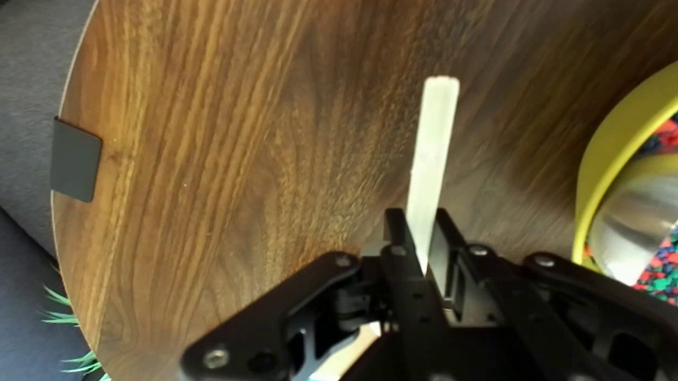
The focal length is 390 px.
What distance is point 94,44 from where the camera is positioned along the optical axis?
0.203 m

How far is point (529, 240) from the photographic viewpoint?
248 millimetres

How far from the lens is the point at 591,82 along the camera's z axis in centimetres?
19.6

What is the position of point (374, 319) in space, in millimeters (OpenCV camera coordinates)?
(11, 41, 125)

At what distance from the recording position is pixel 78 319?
1.039ft

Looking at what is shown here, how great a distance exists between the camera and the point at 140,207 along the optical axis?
25.4 cm

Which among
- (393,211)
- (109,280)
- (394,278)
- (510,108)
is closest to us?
(394,278)

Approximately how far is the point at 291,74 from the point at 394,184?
85 millimetres

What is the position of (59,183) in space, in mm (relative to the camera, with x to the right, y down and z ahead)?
(-174, -4, 247)

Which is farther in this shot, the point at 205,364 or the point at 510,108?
the point at 510,108

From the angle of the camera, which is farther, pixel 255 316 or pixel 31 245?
pixel 31 245

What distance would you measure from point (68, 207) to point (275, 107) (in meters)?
0.159

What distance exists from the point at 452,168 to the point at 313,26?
0.354ft

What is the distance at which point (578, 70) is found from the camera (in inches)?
7.62

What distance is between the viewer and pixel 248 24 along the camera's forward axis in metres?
0.193

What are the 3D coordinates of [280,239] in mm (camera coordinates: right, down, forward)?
(-39, 32, 260)

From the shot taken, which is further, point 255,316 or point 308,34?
point 308,34

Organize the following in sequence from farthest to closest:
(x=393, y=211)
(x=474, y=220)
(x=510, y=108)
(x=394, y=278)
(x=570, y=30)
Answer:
(x=474, y=220), (x=510, y=108), (x=570, y=30), (x=393, y=211), (x=394, y=278)

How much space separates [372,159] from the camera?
0.740 ft

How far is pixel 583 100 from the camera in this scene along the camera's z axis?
20.1 centimetres

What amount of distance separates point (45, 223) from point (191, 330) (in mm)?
1068

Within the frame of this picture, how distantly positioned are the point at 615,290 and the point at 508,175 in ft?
0.418

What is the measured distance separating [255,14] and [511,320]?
0.172 meters
